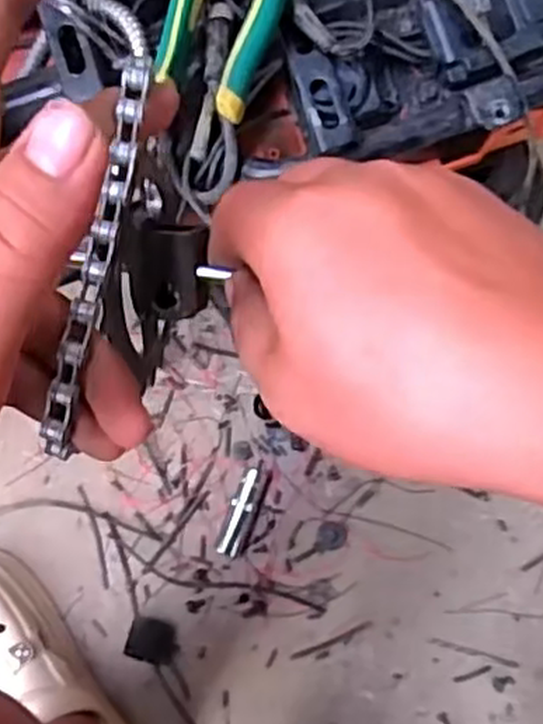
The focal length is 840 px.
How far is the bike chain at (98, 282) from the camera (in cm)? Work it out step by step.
Edge pixels: (146, 55), (51, 456)
Physical size ≈ 12.7 cm
Size in the image = √((146 - 51)² + (456 - 55)²) = 412 px
Depth = focal length × physical size / size in the image = 840 × 12.7 / 412 = 25.9 cm
